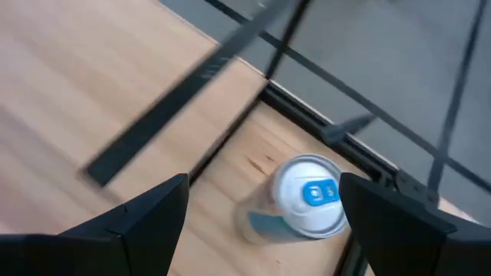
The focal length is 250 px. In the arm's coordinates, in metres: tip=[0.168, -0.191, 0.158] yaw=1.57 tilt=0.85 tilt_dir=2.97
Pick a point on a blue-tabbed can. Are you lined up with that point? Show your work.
Blue-tabbed can: pixel (311, 195)
Spot straight below the gripper: (223, 230)
Error right in the picture: about 0.038 m
Error up in the picture: about 0.005 m
Picture right, in the arm's axes = (cos(yaw), sin(yaw)) = (cos(1.57), sin(1.57)) = (0.001, 1.000)
Picture up, in the arm's axes = (-sin(yaw), cos(yaw)) = (-1.000, 0.001)
Move = error right * picture right + error up * picture up = 0.038 * (0.001, 1.000) + 0.005 * (-1.000, 0.001) = (-0.005, 0.038) m
New position = tip + move = (0.168, -0.191) + (-0.005, 0.038) = (0.163, -0.153) m
Distance to move = sqrt((-0.005)^2 + 0.038^2) = 0.038 m
Lined up (within 0.02 m)? 0.038 >= 0.02, so no
